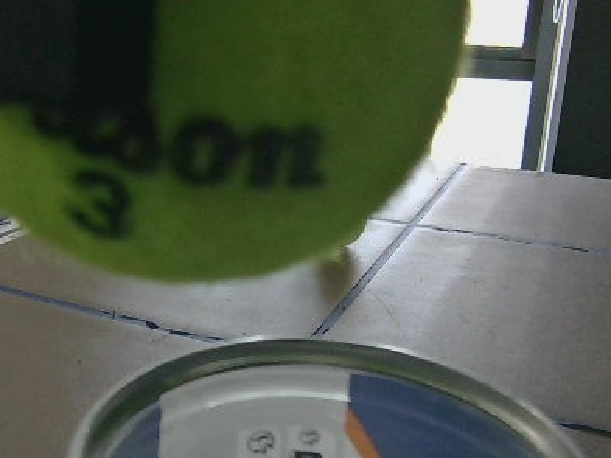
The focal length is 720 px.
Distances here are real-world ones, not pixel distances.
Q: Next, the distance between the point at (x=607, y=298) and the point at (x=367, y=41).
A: 70.2 cm
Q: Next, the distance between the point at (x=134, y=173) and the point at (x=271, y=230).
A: 2.3 cm
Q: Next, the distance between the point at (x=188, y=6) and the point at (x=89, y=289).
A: 63.6 cm
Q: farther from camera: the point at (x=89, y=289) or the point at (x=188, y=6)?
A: The point at (x=89, y=289)
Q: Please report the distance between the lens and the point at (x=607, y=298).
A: 73.4 cm
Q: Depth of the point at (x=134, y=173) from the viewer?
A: 10.1 cm
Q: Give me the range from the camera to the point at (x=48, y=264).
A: 74.7 cm
